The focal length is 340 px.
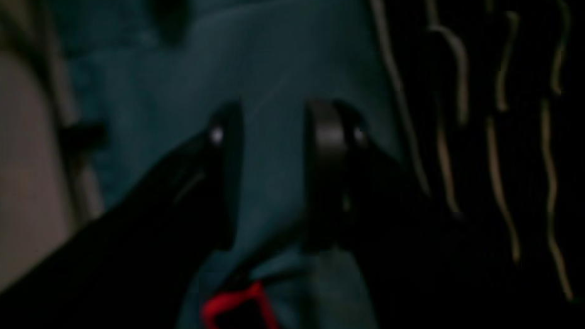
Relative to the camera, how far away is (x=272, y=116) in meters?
0.155

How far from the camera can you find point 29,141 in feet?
0.474

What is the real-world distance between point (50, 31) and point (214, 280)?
0.130m

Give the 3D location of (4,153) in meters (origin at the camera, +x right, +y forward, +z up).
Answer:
(-0.125, 0.144, 0.005)

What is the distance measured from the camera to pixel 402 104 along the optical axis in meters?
0.161

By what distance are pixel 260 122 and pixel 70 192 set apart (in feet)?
0.295

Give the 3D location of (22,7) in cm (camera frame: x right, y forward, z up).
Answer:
(-11.2, 13.8, 6.5)

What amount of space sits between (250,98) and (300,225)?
6.4 centimetres

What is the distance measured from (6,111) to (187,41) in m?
0.082

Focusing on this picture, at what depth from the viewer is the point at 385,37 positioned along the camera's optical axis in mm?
156

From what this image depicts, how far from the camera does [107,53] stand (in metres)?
0.144

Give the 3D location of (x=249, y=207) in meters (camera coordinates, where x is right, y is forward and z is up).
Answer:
(-0.020, 0.159, -0.020)

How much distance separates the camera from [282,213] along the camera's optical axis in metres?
0.161

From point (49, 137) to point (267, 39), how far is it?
0.340ft

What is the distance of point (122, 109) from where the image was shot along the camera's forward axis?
0.483ft

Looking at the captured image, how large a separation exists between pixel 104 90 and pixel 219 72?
0.165ft

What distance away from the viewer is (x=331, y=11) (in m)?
0.153

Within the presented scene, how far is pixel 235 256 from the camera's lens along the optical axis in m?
0.161
